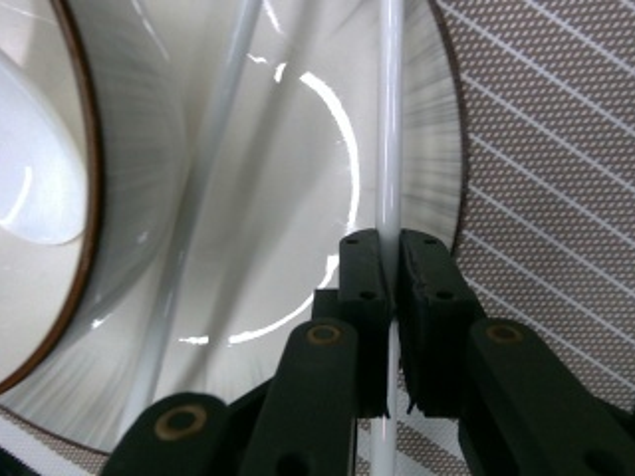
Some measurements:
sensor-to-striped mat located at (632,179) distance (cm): 11.9
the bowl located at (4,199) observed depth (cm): 13.3
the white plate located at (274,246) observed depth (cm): 14.1
